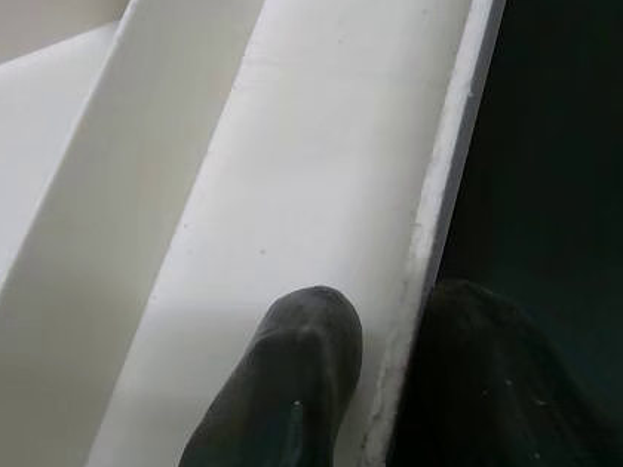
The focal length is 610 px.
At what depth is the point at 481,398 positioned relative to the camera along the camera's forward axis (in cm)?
6.5

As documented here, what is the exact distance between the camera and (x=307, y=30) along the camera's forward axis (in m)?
0.183

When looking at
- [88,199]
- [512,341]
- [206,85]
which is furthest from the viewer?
[206,85]

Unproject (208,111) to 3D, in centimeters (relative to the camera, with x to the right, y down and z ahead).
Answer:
(-2.9, -3.4, 17.4)

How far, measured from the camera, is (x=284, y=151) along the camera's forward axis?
0.166 meters

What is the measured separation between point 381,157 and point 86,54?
0.393 feet

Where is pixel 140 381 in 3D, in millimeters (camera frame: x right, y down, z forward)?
(-41, 36, 144)

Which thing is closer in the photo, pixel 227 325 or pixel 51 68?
pixel 227 325

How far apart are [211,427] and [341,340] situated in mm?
21

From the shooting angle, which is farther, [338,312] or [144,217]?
[144,217]

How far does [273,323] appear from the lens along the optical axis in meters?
0.079

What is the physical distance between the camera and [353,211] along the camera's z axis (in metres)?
0.147

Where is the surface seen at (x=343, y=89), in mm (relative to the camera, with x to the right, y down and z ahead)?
(9, -39, 169)

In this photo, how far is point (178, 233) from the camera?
16.4 centimetres

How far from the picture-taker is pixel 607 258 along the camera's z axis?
0.395ft

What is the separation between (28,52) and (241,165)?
108mm

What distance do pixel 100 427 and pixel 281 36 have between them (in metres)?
0.121

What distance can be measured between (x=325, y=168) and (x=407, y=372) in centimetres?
8.9

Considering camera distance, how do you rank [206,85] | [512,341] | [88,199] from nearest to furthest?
[512,341], [88,199], [206,85]

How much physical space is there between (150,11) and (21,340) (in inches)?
3.24

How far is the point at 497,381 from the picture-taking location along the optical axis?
0.065 m

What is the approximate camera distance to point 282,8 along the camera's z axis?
190mm
